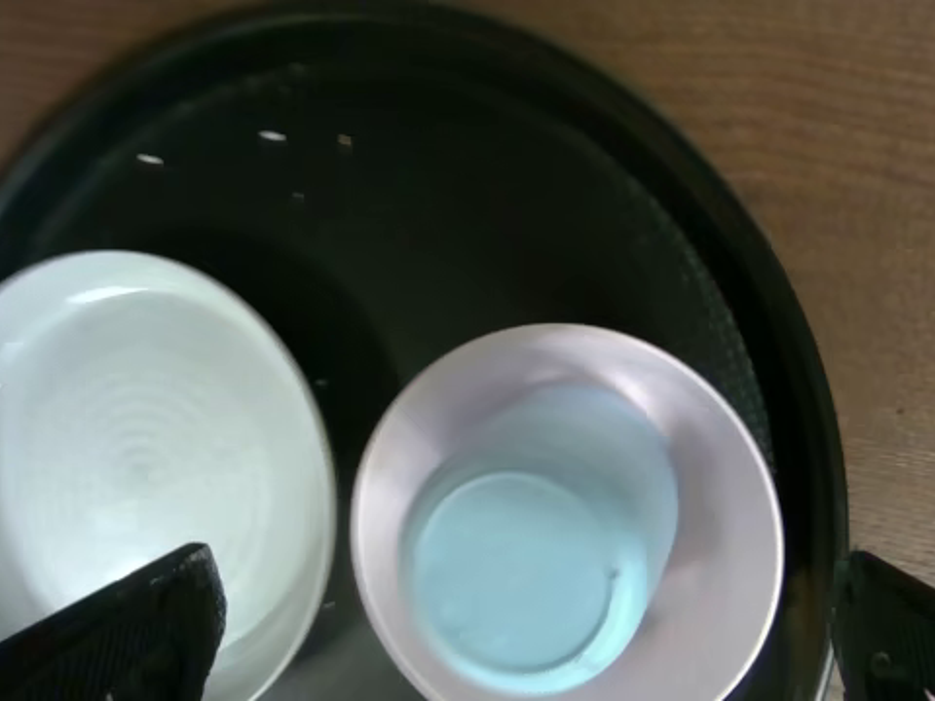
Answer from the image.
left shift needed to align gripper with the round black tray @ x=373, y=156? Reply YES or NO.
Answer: YES.
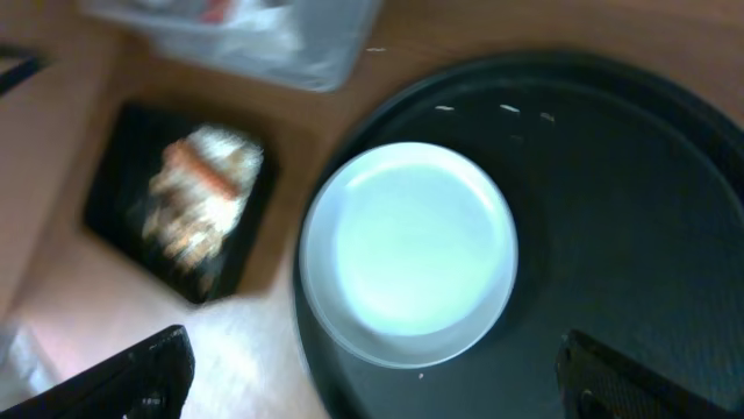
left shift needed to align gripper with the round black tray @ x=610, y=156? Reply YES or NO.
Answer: NO.
